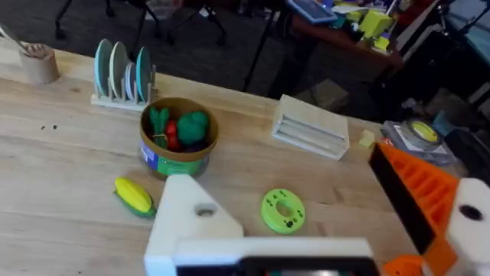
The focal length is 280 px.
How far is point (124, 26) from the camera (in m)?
2.374
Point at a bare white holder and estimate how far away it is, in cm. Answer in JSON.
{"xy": [109, 100], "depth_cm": 59.3}
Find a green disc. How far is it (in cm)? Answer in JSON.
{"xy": [283, 213], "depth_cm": 54.7}
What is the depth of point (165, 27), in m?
2.517
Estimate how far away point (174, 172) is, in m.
0.491
